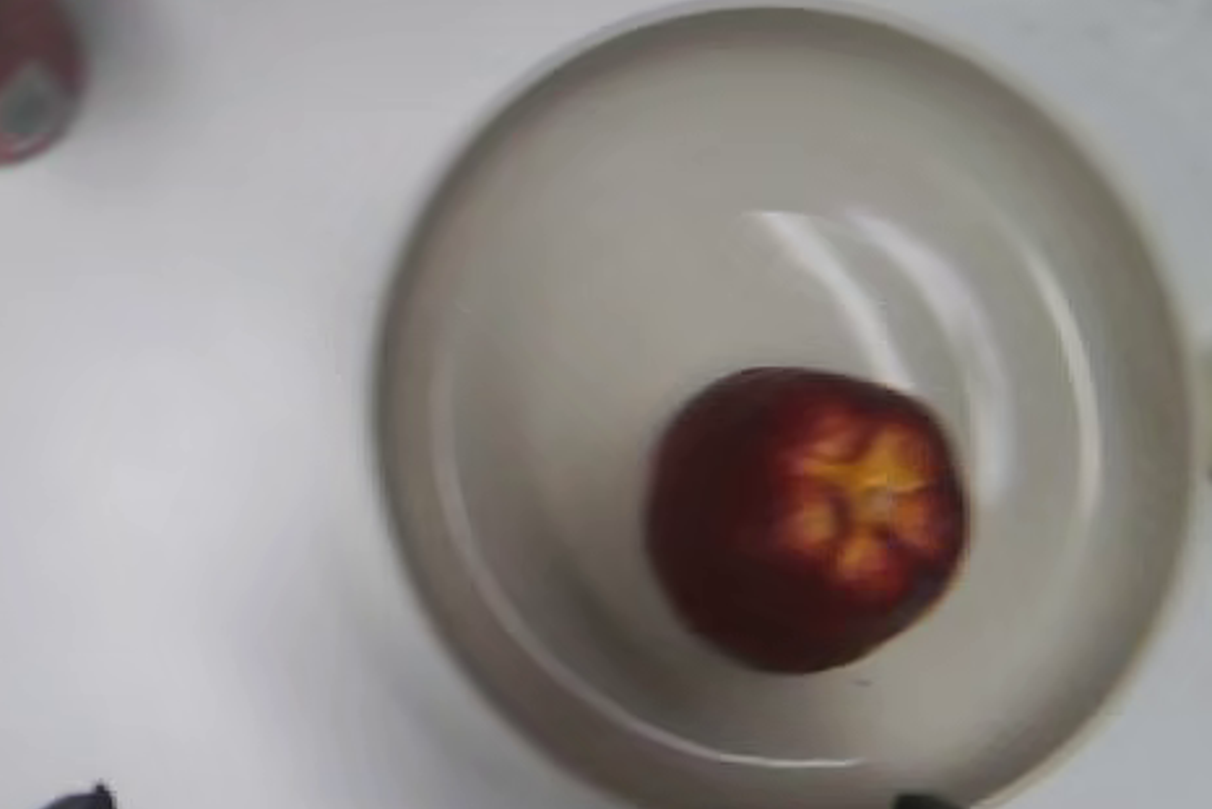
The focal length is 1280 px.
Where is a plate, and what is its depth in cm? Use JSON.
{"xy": [498, 360], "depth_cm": 34.9}
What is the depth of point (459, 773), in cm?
35.6
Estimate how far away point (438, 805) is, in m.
0.356
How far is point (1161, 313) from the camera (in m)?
0.350
